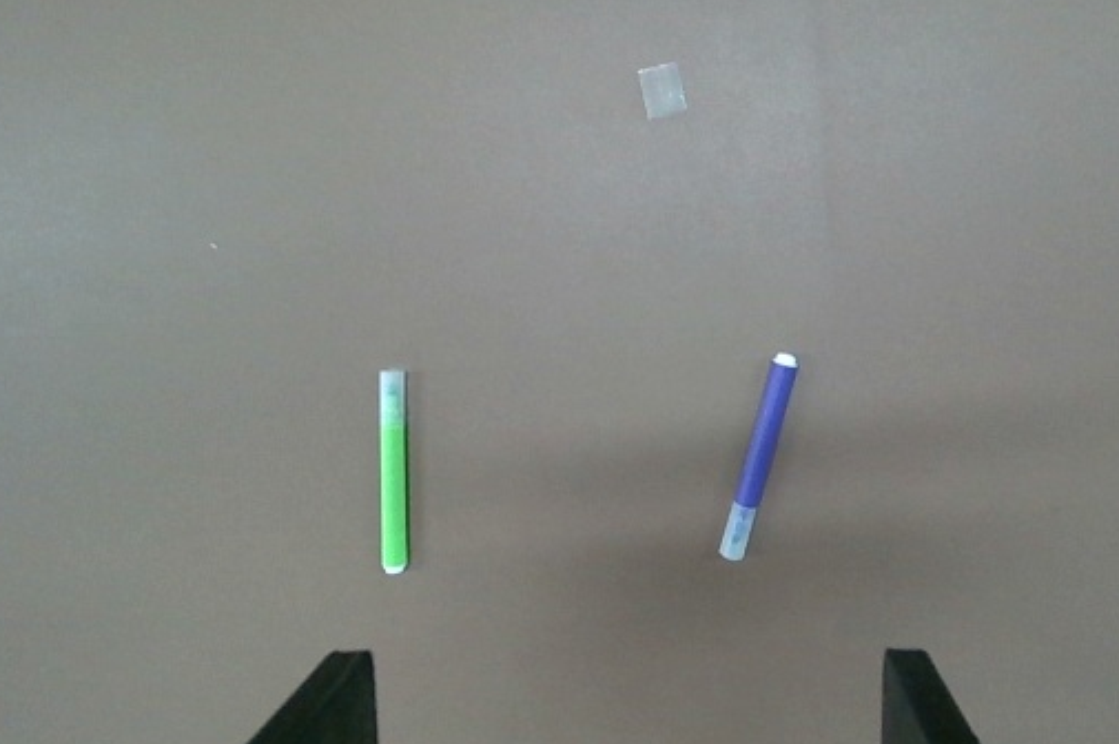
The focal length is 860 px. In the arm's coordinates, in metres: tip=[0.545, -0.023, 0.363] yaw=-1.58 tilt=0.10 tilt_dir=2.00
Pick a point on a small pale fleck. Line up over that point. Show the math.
Small pale fleck: at (661, 83)
Where the gripper would land: (722, 369)
Gap right in the image ≈ -0.034 m
Gap up in the image ≈ 0.173 m
Image right, in the arm's axes = (cos(yaw), sin(yaw)) = (cos(-1.58), sin(-1.58)) = (-0.009, -1.000)
Image up, in the arm's axes = (-sin(yaw), cos(yaw)) = (1.000, -0.009)
Move = gap right * image right + gap up * image up = -0.034 * (-0.009, -1.000) + 0.173 * (1.000, -0.009) = (0.173, 0.032) m
New position = tip + move = (0.545, -0.023) + (0.173, 0.032) = (0.718, 0.009) m
Distance to move = sqrt(0.173^2 + 0.032^2) = 0.176 m
Lined up before moving (within 0.02 m)? 0.176 >= 0.02, so no
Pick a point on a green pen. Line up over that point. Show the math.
Green pen: at (391, 379)
Where the gripper would land: (722, 369)
Gap right in the image ≈ -0.209 m
Gap up in the image ≈ -0.004 m
Image right, in the arm's axes = (cos(yaw), sin(yaw)) = (cos(-1.58), sin(-1.58)) = (-0.009, -1.000)
Image up, in the arm's axes = (-sin(yaw), cos(yaw)) = (1.000, -0.009)
Move = gap right * image right + gap up * image up = -0.209 * (-0.009, -1.000) + (-0.004) * (1.000, -0.009) = (-0.002, 0.209) m
New position = tip + move = (0.545, -0.023) + (-0.002, 0.209) = (0.543, 0.186) m
Distance to move = sqrt((-0.002)^2 + 0.209^2) = 0.209 m
Lined up before moving (within 0.02 m)? 0.209 >= 0.02, so no
